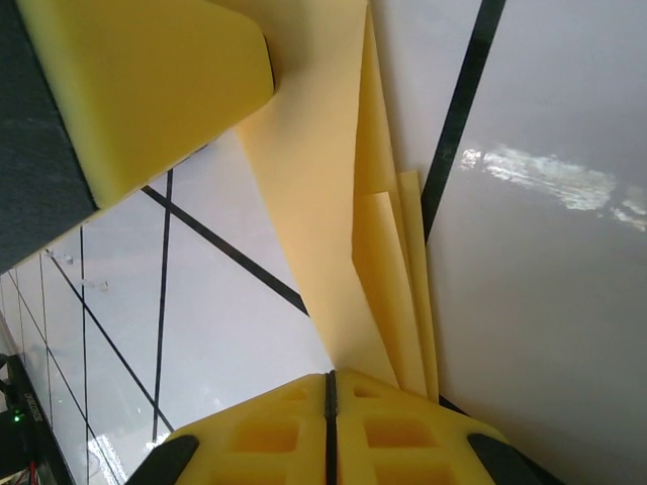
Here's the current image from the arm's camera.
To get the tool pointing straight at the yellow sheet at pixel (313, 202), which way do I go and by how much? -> Left 0.4 cm / up 4.1 cm.
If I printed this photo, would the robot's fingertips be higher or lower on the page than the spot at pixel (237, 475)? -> Higher.
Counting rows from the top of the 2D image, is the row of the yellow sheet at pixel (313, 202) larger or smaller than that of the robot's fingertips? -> Smaller.
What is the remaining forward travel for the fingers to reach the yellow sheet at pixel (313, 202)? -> 1.8 cm.
